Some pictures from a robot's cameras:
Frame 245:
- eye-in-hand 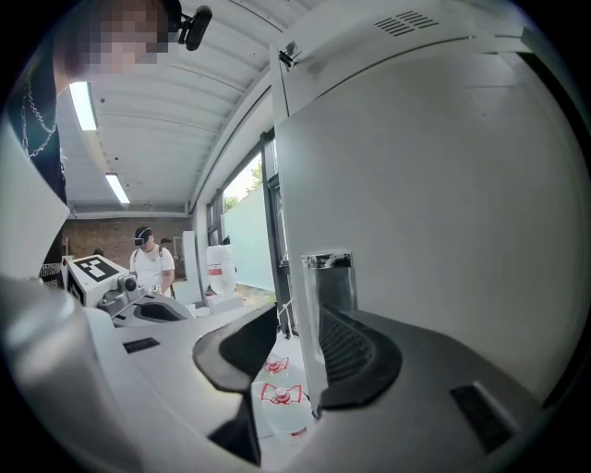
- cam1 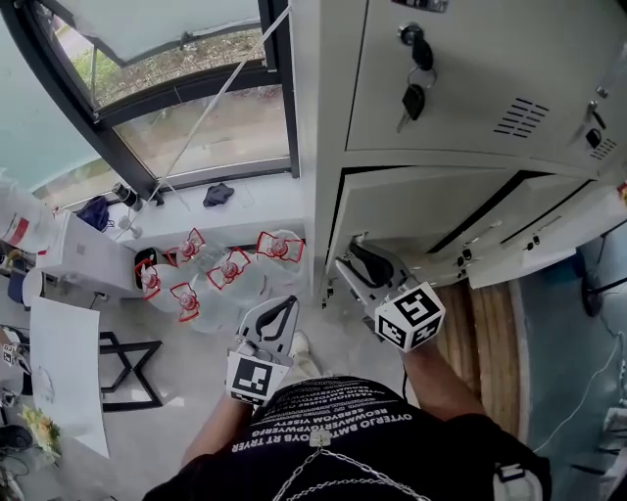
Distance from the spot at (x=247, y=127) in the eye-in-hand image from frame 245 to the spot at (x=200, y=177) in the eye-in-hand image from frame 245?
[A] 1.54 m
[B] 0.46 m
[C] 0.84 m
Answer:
[A]
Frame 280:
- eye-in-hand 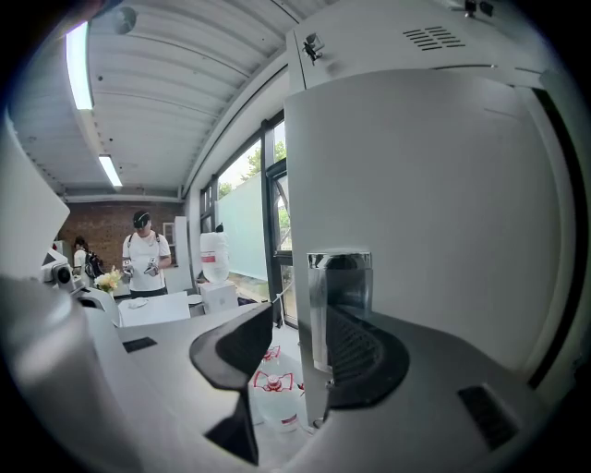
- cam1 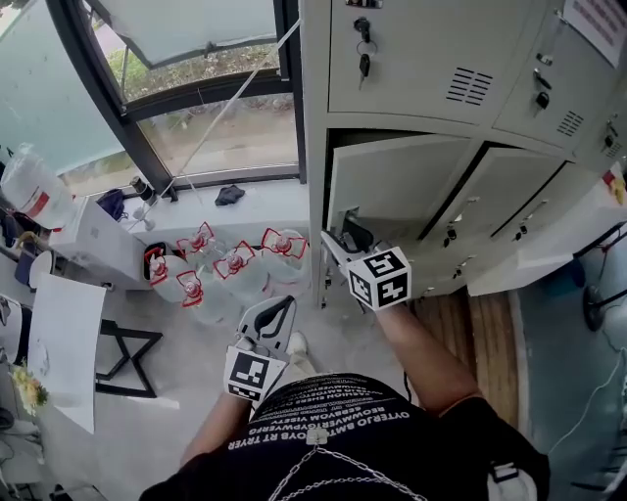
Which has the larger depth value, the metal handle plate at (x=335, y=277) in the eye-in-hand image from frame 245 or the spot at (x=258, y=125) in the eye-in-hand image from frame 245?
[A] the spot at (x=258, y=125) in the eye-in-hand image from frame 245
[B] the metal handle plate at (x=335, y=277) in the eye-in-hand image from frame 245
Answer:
[A]
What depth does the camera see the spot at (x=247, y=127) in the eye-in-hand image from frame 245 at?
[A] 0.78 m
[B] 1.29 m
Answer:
[B]
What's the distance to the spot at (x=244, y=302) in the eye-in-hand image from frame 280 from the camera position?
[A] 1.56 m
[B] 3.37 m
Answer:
[A]
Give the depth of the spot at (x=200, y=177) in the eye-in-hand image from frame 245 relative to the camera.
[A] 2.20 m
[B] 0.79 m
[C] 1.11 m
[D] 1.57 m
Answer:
[A]
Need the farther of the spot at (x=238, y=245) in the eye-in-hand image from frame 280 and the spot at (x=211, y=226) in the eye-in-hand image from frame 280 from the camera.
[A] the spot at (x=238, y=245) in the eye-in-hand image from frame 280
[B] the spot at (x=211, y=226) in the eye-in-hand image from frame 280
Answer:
[B]
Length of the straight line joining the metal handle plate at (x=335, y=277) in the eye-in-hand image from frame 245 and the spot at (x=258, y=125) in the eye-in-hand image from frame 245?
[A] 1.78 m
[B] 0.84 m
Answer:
[A]
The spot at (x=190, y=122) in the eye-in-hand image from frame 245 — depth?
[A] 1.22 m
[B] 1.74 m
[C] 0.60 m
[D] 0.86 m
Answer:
[A]
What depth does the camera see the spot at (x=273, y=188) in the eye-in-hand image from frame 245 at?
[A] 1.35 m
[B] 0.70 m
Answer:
[A]
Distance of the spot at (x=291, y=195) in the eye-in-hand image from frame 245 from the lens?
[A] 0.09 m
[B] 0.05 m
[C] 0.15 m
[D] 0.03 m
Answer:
[C]
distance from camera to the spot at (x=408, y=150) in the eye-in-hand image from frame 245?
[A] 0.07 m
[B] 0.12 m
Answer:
[A]
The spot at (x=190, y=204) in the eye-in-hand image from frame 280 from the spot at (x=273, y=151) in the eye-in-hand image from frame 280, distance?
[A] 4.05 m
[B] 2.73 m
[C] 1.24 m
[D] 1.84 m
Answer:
[B]
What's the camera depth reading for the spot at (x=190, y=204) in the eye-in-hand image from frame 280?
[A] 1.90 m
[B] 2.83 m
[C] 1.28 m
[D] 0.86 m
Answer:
[B]
